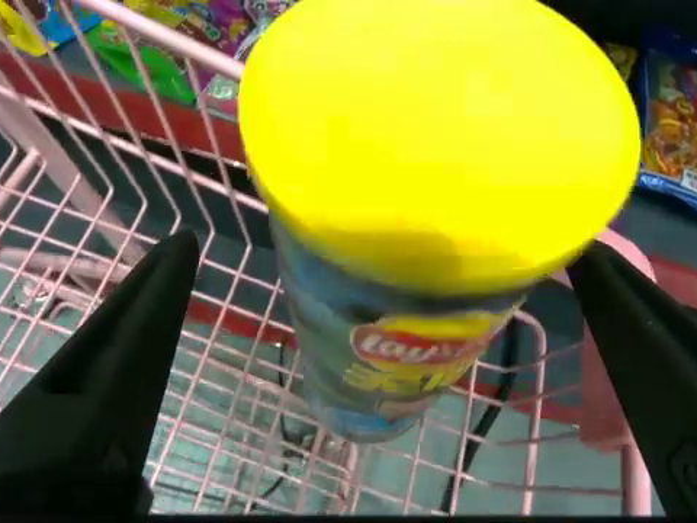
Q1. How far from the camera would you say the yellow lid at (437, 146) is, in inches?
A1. 3.4in

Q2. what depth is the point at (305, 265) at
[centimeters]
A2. 9.4cm

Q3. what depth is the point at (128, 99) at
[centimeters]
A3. 42.8cm

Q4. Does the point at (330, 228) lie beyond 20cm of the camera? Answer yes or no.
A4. no

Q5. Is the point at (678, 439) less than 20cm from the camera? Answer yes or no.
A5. yes

